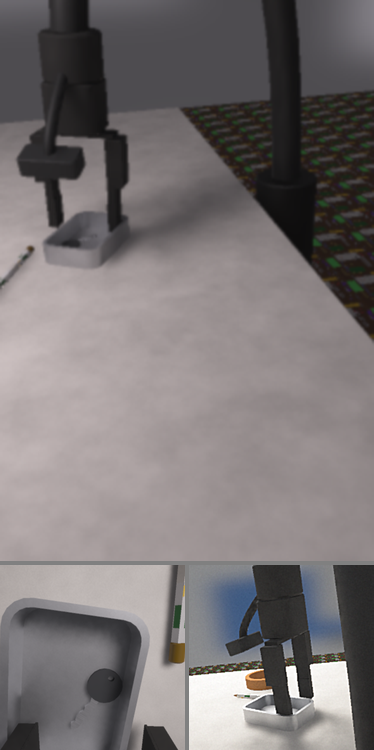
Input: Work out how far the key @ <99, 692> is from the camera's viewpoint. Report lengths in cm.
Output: The camera is 11.7 cm from the key @ <99, 692>.
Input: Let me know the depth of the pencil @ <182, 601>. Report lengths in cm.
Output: The depth is 10.2 cm.
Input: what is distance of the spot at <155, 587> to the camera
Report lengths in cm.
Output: Around 10.8 cm.
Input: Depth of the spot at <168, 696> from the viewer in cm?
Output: It's about 12.6 cm away.
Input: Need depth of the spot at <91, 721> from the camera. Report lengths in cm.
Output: 12.5 cm, roughly.
